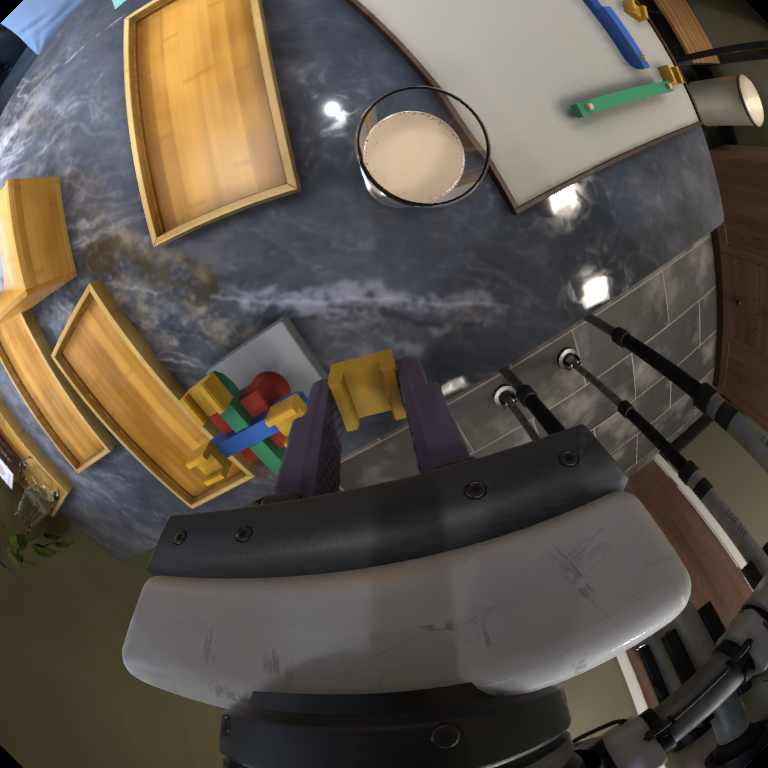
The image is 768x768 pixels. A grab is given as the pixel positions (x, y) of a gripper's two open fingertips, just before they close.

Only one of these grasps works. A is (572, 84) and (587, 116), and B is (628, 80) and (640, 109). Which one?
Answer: B

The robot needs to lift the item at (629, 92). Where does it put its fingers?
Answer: [[614, 83], [628, 111]]

